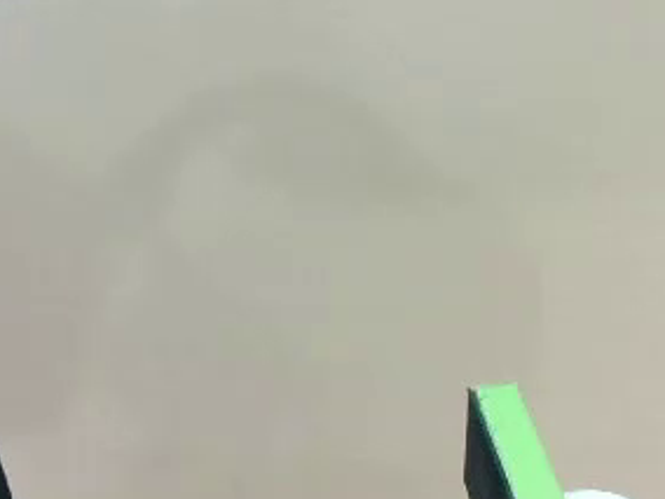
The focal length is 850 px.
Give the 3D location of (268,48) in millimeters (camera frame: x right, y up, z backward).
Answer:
(-45, 146, -605)

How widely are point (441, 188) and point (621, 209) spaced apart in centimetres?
12.3

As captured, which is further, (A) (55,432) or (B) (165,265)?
(B) (165,265)

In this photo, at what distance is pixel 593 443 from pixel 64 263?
350 millimetres

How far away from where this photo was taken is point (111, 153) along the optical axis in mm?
570

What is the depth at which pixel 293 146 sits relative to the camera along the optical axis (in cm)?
57.0

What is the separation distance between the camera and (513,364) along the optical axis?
1.651 ft

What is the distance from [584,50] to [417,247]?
206 mm

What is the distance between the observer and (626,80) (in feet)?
1.94

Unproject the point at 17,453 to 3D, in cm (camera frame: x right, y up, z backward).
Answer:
(-18.7, -12.6, -48.0)

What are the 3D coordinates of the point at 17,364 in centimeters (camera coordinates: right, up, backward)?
(-19.5, -7.4, -50.4)

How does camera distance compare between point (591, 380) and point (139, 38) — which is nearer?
point (591, 380)

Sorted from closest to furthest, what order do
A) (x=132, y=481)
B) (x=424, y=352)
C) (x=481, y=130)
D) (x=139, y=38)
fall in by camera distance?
(x=132, y=481) → (x=424, y=352) → (x=481, y=130) → (x=139, y=38)

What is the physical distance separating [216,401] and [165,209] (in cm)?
13.5

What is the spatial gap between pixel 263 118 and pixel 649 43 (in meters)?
0.30

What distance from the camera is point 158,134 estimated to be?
22.64 inches

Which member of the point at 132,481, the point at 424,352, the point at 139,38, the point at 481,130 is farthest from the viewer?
the point at 139,38

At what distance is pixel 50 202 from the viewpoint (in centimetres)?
55.3

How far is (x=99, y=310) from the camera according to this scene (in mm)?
520

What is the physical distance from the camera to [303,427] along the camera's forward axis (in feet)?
1.60

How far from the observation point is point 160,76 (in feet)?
1.96

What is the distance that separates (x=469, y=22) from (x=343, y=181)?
166mm

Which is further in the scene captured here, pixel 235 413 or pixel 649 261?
pixel 649 261
